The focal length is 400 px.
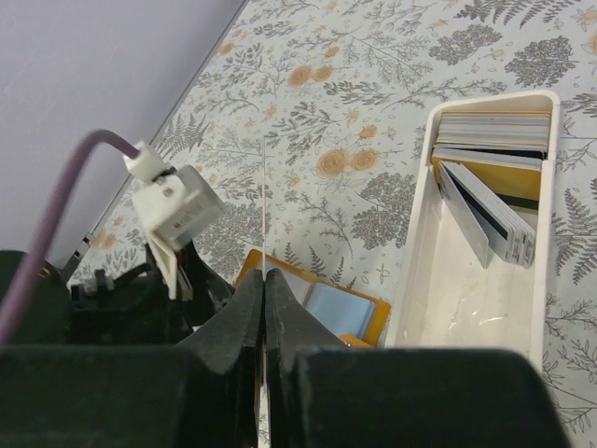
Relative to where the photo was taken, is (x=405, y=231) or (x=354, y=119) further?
(x=354, y=119)

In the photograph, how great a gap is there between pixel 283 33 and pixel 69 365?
0.72m

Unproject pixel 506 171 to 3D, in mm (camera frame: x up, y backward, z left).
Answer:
(41, -325, -160)

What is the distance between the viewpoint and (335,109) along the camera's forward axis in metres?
0.53

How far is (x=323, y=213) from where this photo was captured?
1.520ft

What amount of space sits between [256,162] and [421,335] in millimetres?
319

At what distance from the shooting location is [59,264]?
742mm

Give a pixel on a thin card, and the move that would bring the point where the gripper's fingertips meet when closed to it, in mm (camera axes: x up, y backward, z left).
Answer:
[264, 201], offset (49, -369, 32)

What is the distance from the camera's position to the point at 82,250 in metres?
0.71

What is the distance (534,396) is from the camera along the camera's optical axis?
0.105 ft

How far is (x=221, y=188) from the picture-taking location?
1.870 ft

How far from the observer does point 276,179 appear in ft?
1.72

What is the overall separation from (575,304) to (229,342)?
1.062 ft

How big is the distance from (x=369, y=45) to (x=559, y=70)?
23.2 cm

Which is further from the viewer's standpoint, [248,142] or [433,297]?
[248,142]

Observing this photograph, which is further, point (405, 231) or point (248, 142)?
point (248, 142)

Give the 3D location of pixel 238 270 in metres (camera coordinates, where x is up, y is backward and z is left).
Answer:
(-0.056, -0.486, 0.074)

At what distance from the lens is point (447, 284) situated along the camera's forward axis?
0.36 m
